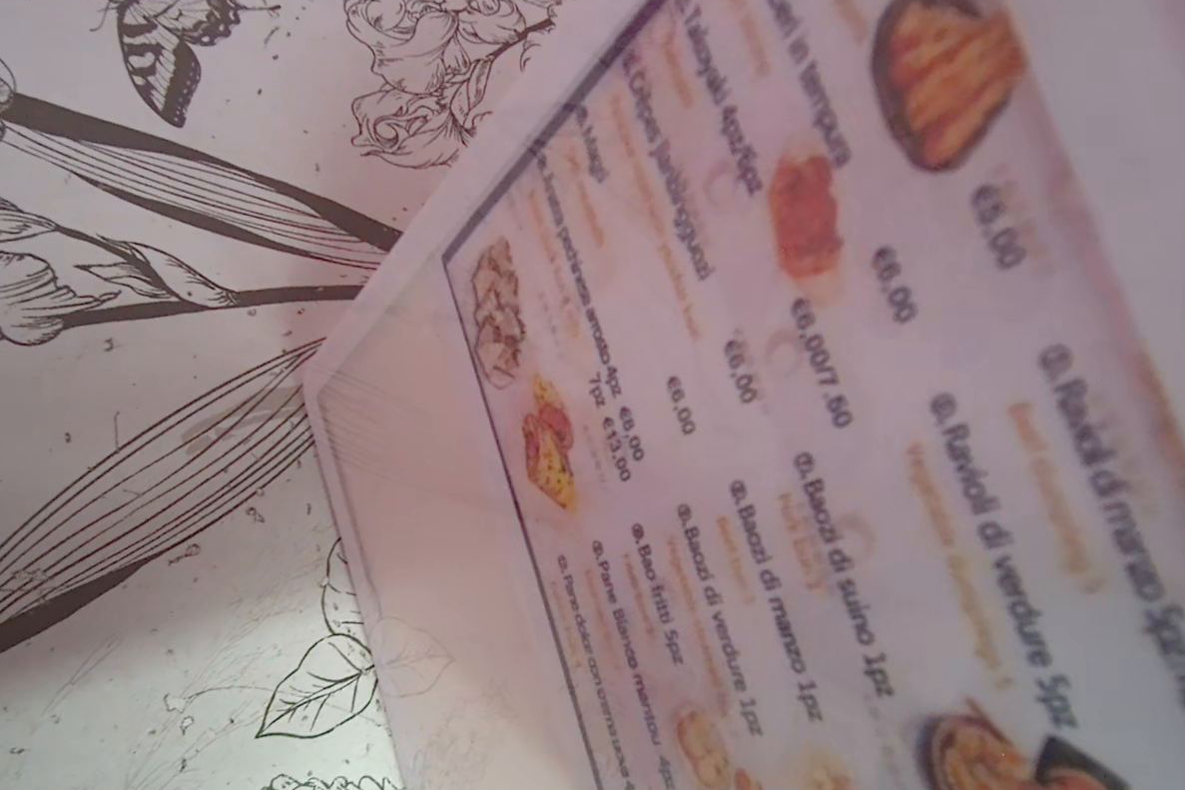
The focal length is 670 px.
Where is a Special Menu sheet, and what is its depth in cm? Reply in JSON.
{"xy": [896, 617], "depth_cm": 8.6}
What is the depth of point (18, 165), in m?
0.218
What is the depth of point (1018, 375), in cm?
7.3
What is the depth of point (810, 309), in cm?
9.0
